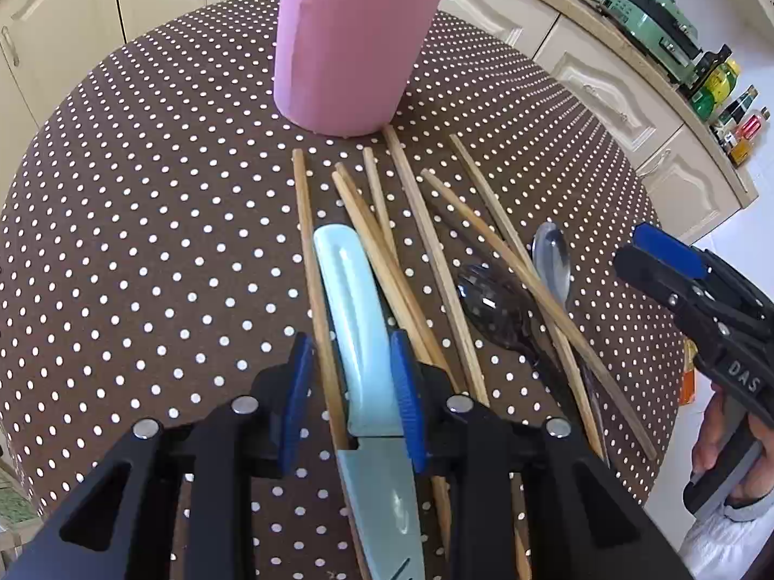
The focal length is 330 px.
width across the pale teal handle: 0.7 in
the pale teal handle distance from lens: 5.3 in
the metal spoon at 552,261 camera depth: 6.5 in
